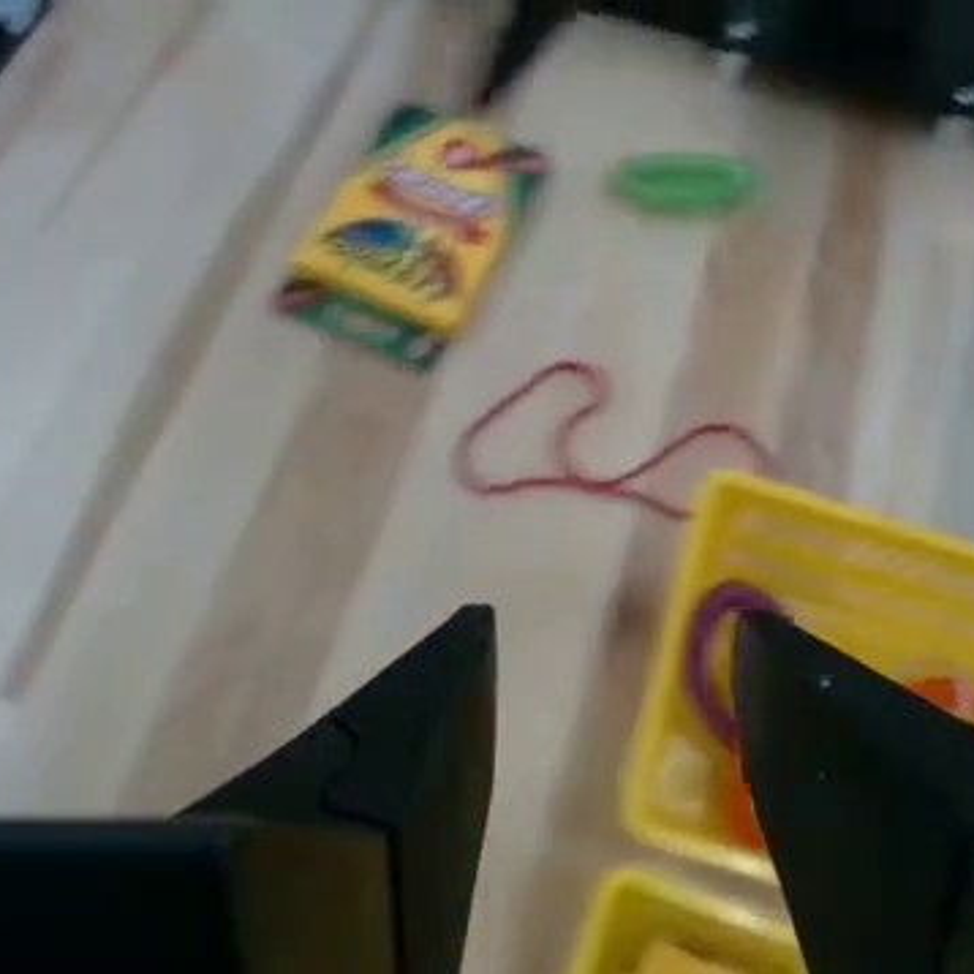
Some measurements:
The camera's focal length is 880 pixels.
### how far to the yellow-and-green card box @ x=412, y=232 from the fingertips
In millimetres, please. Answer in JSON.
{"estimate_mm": 283}

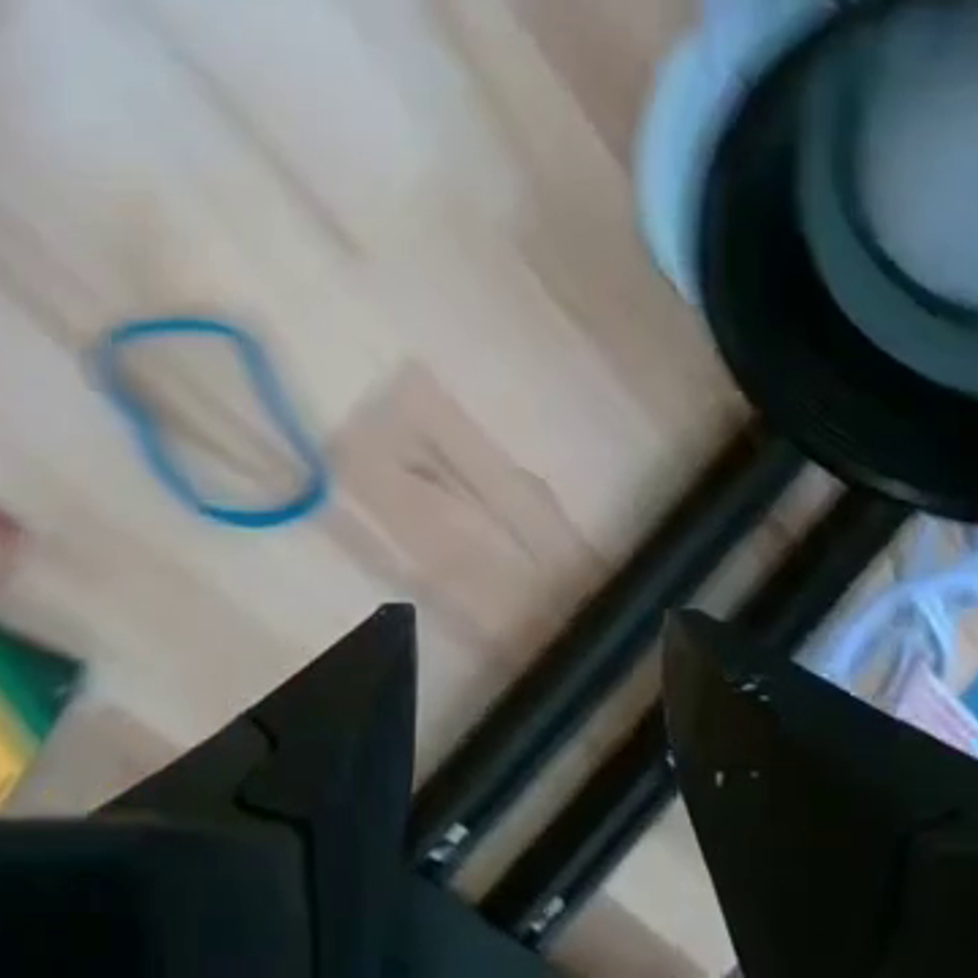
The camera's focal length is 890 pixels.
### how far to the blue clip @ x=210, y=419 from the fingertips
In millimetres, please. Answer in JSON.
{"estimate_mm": 159}

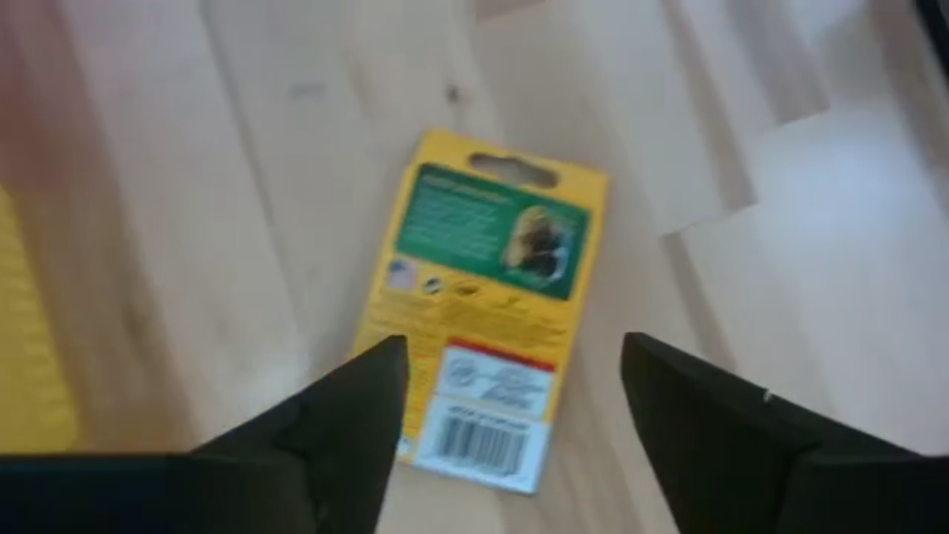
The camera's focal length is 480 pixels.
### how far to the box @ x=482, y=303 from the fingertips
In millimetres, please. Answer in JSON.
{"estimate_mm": 53}

